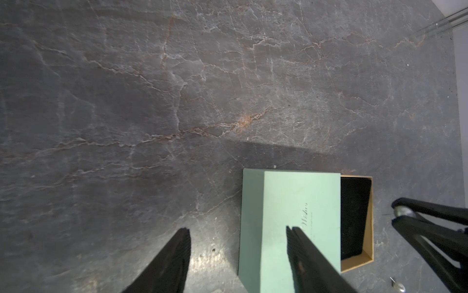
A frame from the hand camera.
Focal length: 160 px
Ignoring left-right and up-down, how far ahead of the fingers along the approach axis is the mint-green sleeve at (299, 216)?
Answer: The mint-green sleeve at (299, 216) is 34 mm ahead.
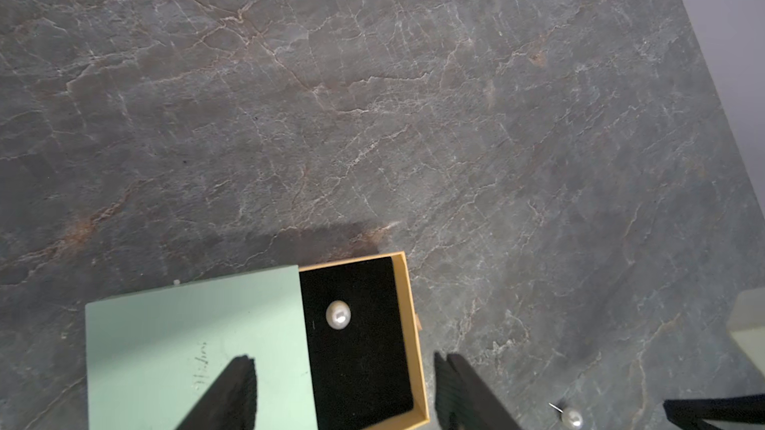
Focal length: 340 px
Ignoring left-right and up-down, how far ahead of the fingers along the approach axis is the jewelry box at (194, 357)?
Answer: The jewelry box at (194, 357) is 39 mm ahead.
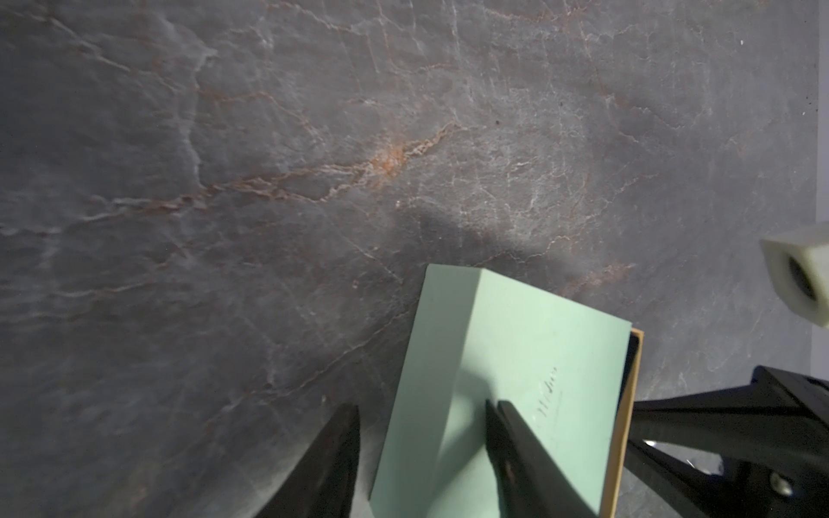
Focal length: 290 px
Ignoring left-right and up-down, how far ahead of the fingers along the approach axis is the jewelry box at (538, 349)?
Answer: The jewelry box at (538, 349) is 18 mm ahead.
